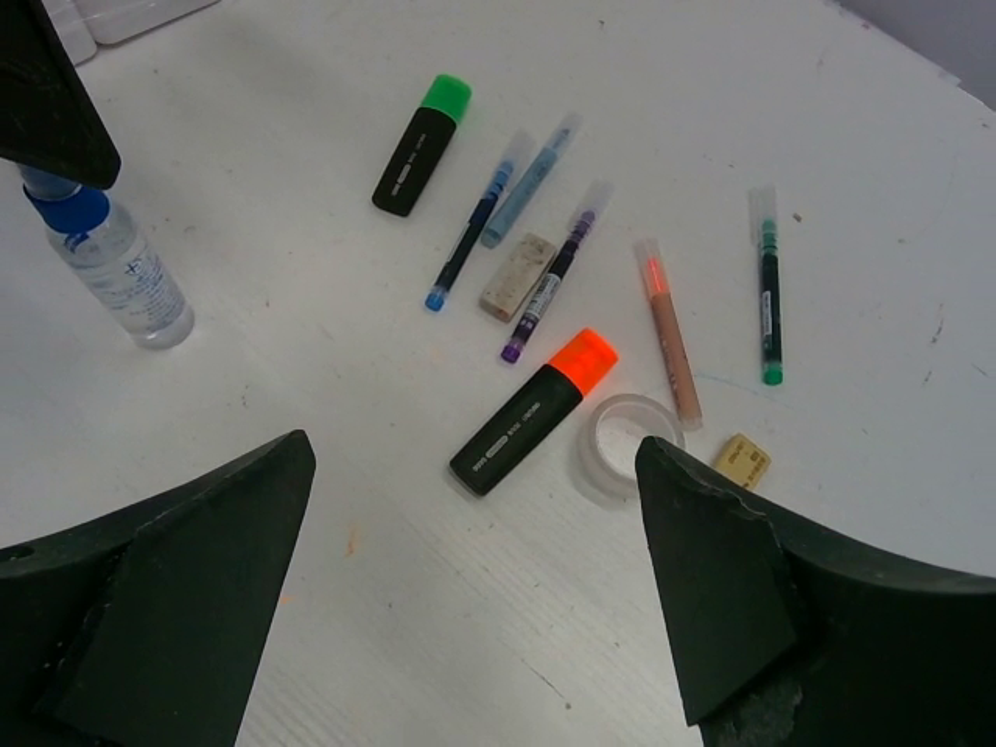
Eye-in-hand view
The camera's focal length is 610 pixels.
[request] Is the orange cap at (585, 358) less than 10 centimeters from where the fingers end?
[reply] no
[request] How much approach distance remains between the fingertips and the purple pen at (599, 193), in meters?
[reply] about 0.254 meters
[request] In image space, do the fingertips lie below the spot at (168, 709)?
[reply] no
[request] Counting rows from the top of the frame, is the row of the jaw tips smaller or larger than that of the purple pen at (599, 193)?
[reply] larger
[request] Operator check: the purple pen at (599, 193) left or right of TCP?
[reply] right
